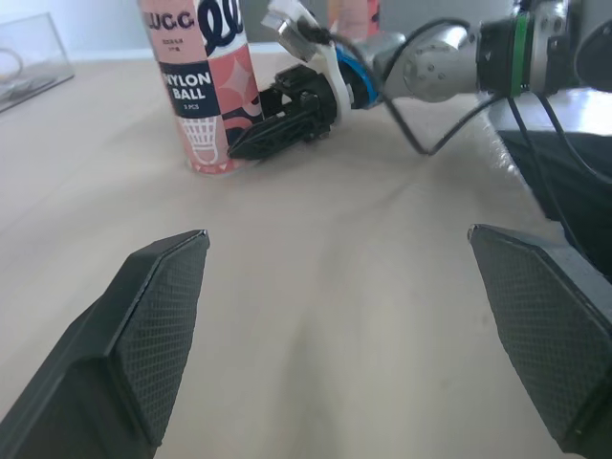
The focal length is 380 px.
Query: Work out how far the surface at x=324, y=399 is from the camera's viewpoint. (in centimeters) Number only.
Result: 16.4
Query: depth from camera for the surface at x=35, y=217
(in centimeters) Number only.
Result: 29.9
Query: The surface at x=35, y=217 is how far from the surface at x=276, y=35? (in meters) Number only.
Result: 0.239
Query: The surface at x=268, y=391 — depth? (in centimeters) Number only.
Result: 16.9
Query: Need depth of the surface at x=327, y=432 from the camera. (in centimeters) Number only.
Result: 15.2
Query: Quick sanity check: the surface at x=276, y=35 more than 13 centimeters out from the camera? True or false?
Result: True
